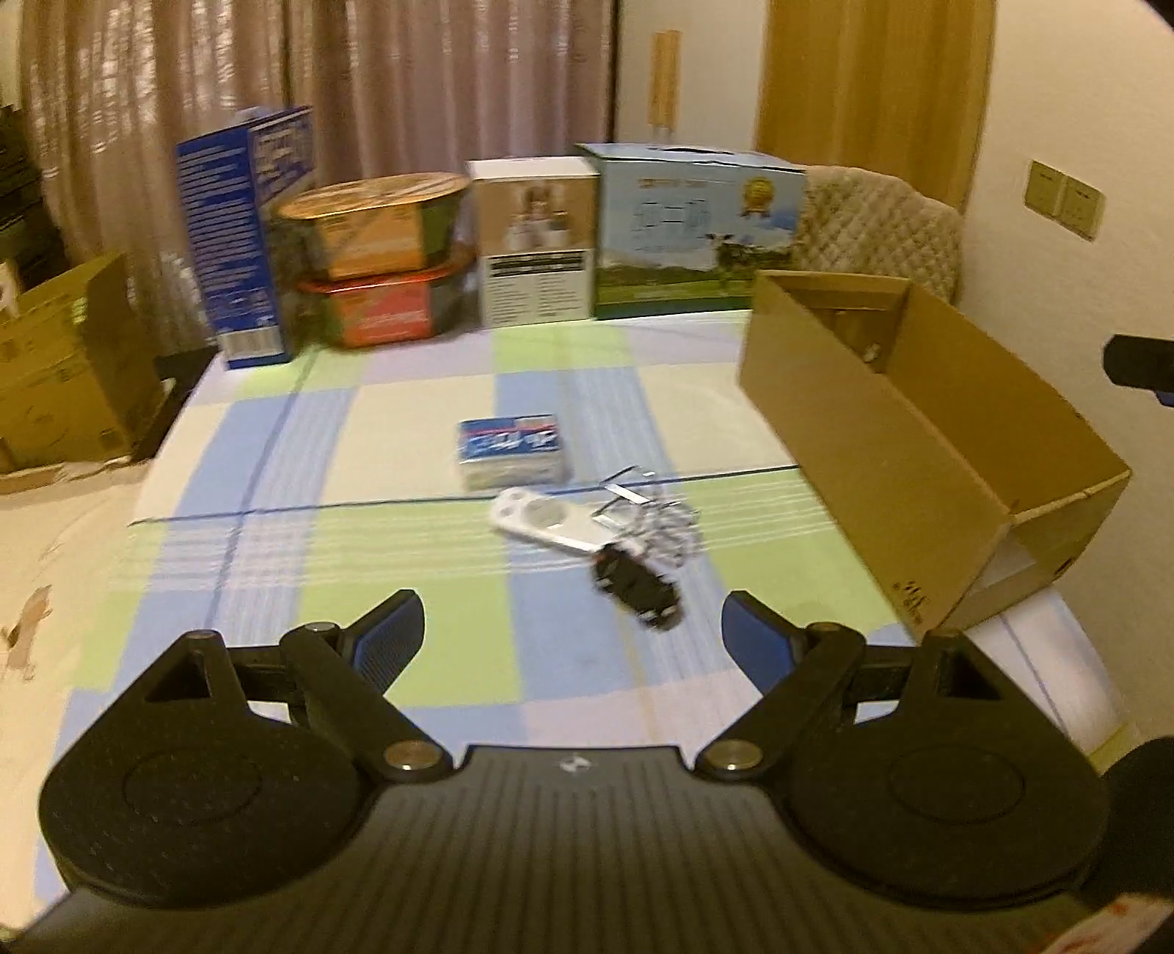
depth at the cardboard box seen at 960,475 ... 26.0 centimeters.
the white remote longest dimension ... 9.4 centimeters.
